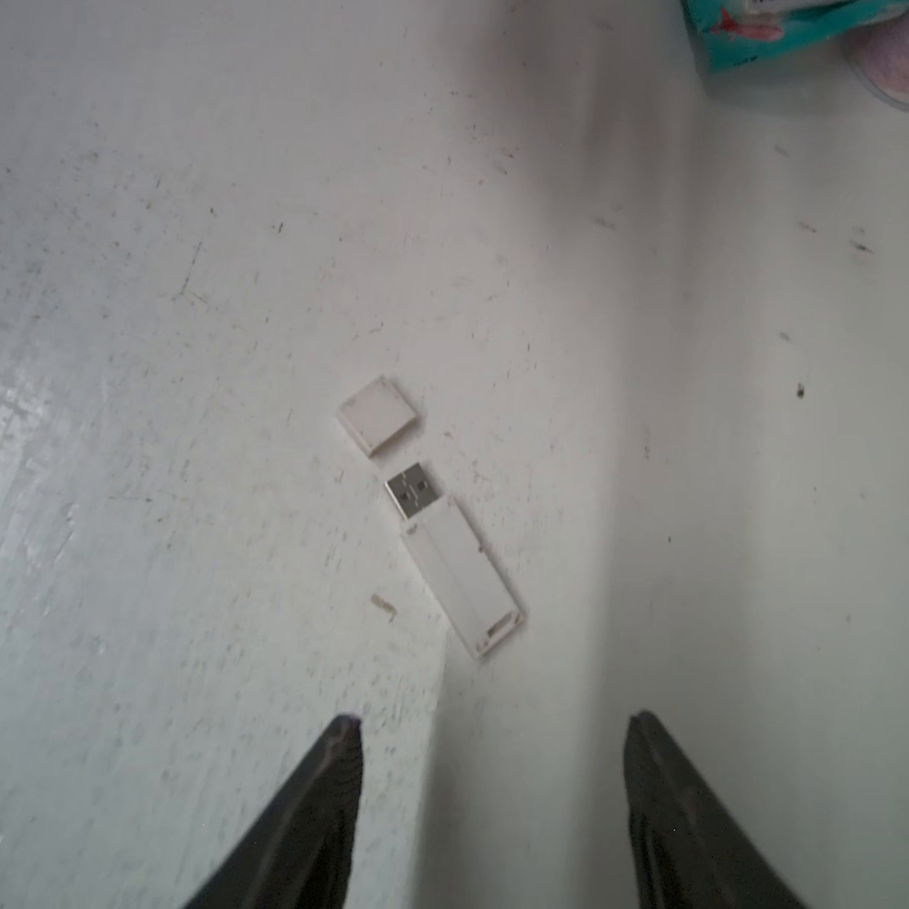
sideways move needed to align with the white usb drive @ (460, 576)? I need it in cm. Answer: Left by 1.1 cm
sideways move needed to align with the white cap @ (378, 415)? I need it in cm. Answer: Left by 3.5 cm
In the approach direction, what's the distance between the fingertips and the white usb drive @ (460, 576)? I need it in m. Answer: 0.053 m
